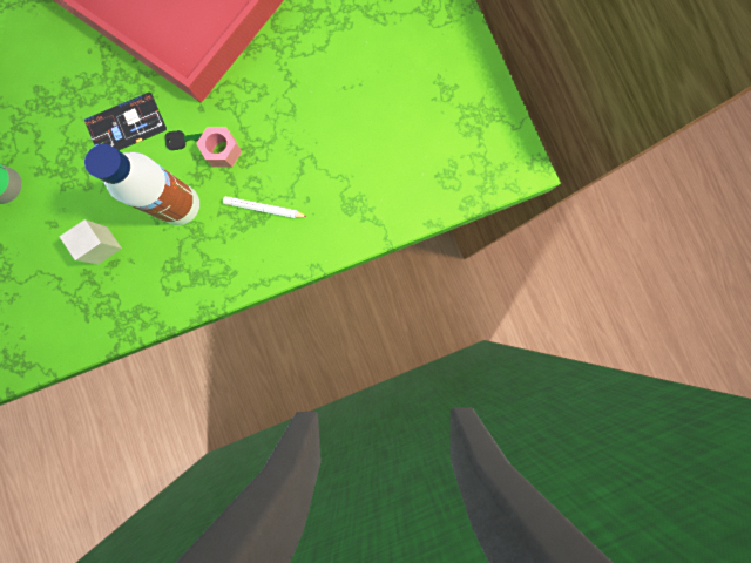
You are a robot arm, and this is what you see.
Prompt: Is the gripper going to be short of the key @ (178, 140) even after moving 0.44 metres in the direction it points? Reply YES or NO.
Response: NO.

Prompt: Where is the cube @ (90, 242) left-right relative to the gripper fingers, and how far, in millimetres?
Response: 310 millimetres to the left.

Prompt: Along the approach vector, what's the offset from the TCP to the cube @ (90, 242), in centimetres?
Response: Approx. 27.9 centimetres.

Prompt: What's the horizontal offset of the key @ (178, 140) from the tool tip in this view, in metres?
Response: 0.240 metres to the left.

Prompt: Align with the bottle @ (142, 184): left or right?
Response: Left.

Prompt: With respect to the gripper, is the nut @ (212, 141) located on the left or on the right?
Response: Left.

